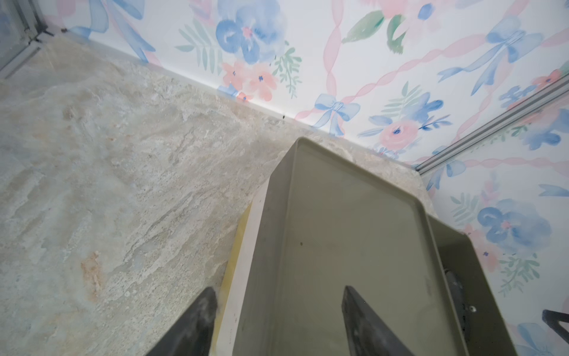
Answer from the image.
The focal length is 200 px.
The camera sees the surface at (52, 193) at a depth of 26.5 cm.
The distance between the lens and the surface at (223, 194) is 37.5 cm.
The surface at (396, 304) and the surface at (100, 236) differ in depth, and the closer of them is the surface at (396, 304).
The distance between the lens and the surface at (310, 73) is 50.4 cm.
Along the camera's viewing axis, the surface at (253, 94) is 54.0 cm out.
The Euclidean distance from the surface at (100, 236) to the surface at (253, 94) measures 43.2 cm.
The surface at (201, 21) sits 40.9 cm from the camera.
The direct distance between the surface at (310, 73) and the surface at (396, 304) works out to 48.5 cm.
